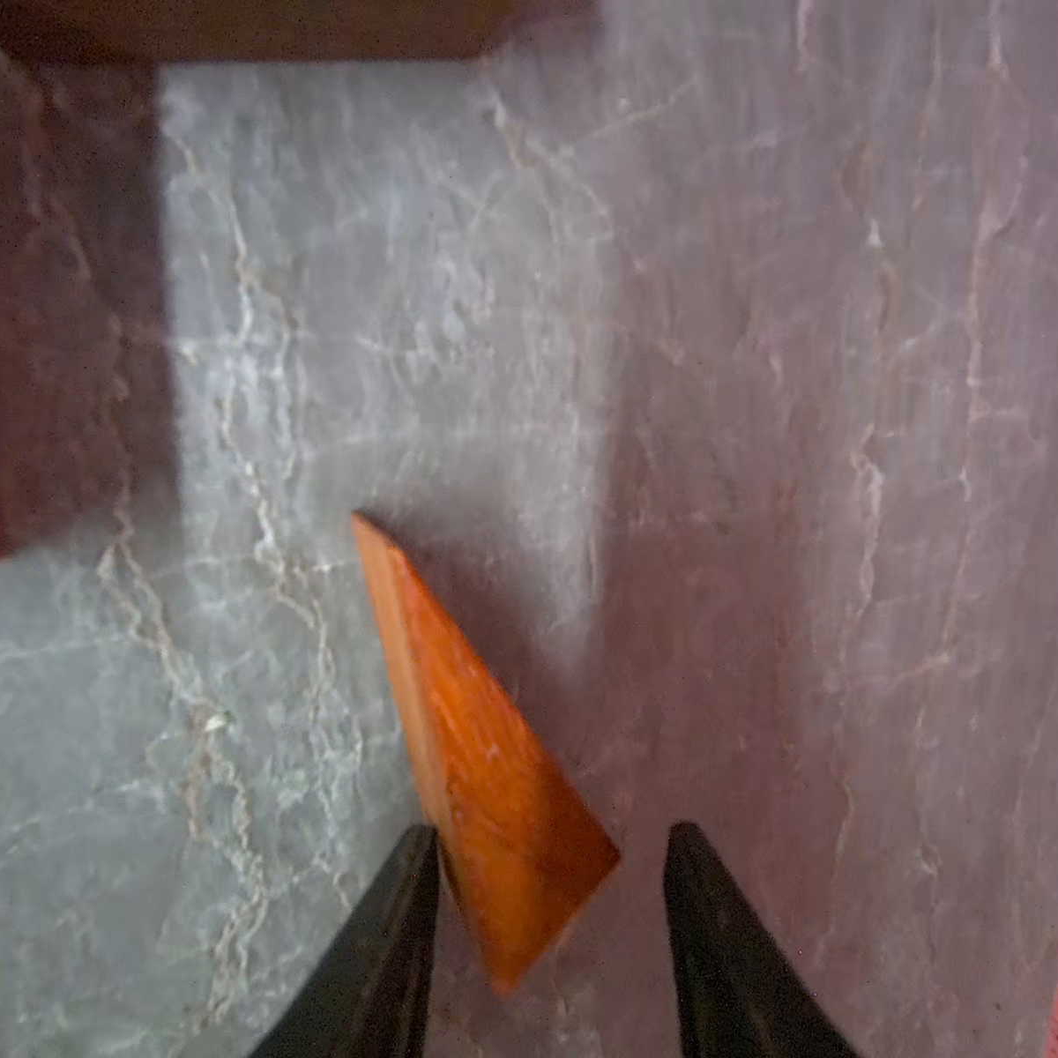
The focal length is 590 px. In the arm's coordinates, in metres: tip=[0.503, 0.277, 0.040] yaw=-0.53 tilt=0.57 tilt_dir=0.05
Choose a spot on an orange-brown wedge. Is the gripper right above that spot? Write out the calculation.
Orange-brown wedge: pixel (527, 850)
Where the gripper would land: (490, 784)
Gap right in the picture ≈ -0.008 m (as if seen from straight overhead; perspective puts the point's pixel right of the landing spot)
Gap up in the picture ≈ 0.009 m (as if seen from straight overhead; perspective puts the point's pixel below the landing spot)
Picture right, in the arm's axes = (cos(yaw), sin(yaw)) = (cos(-0.53), sin(-0.53)) = (0.863, -0.506)
Picture up, in the arm's axes = (-sin(yaw), cos(yaw)) = (0.506, 0.863)
Move = gap right · picture right + gap up · picture up = -0.008 · (0.863, -0.506) + 0.009 · (0.506, 0.863) = (-0.002, 0.012) m
Goal = tip + move = (0.503, 0.277) + (-0.002, 0.012) = (0.501, 0.289) m
Distance to move = √((-0.002)² + 0.012²) = 0.012 m
Lined up (within 0.02 m)? 0.012 < 0.02, so yes
